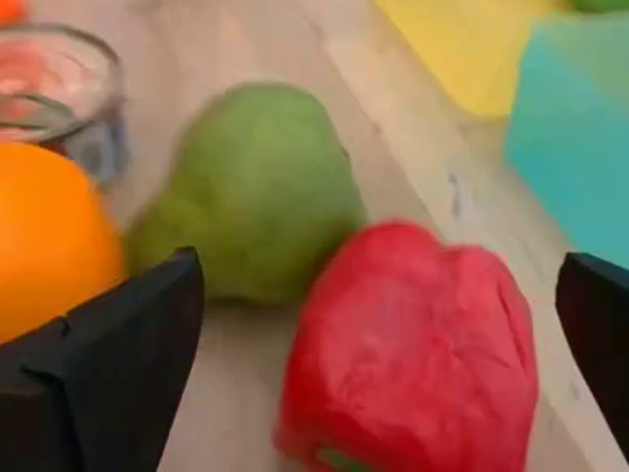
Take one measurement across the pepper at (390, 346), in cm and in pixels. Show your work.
Real size ≈ 6.5 cm
Opposite edges: (293, 346), (533, 346)
Size in pixels = 533 - 293 = 240 px
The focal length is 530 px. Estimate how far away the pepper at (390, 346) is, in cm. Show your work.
Distance = focal length · real size / size in pixels = 530 · 6.5 / 240 = 14.4 cm
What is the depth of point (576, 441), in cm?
18.2
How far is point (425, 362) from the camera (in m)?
0.129
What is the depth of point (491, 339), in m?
0.138
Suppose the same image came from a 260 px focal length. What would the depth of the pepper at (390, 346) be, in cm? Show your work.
Distance = focal length · real size / size in pixels = 260 · 6.5 / 240 = 7.0 cm
